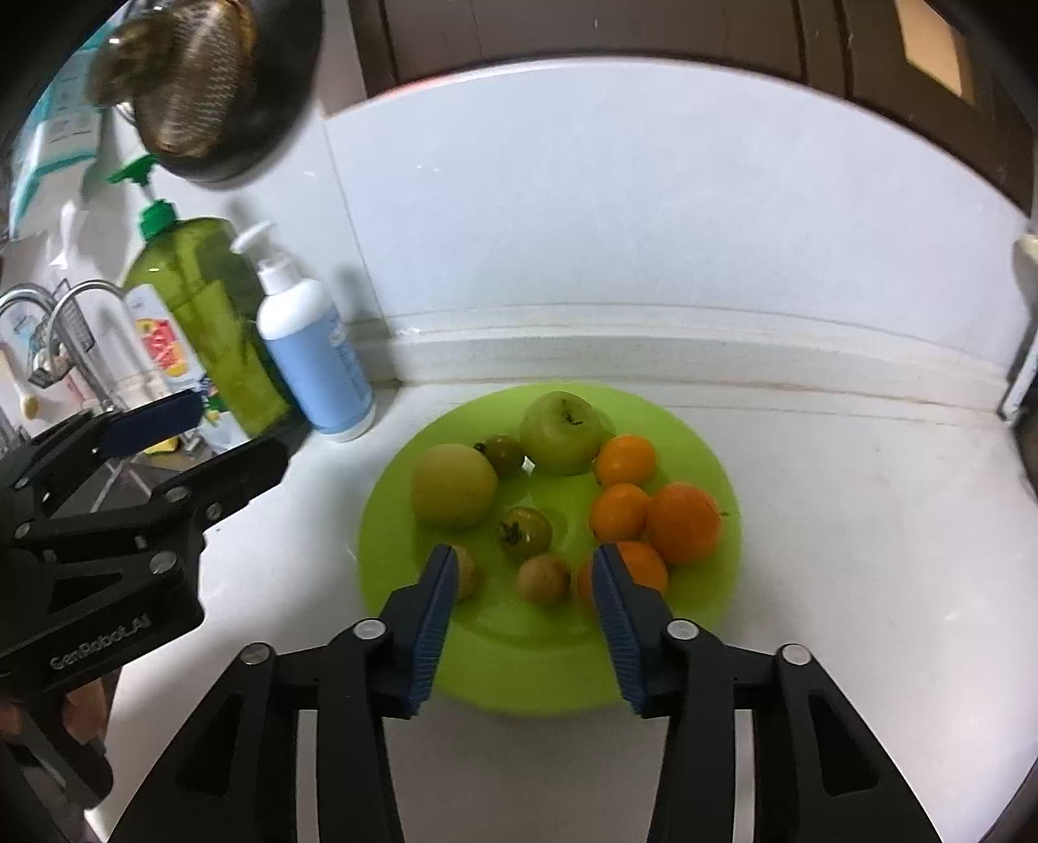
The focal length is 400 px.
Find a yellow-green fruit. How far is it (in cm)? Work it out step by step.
Position in the image: (452, 481)
Opposite edges: (411, 479), (494, 491)
Span in the image = √((494 - 411)² + (491 - 479)²) = 84 px
True span ≈ 4.7 cm
Depth = focal length · true span / span in the image = 400 · 4.7 / 84 = 22.4 cm
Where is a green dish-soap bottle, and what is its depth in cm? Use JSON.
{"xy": [203, 311], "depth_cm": 20.4}
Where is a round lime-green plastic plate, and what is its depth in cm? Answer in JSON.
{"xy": [513, 657], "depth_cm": 17.5}
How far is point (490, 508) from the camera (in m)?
0.244
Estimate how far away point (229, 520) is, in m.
0.271
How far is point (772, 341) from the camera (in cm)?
26.7
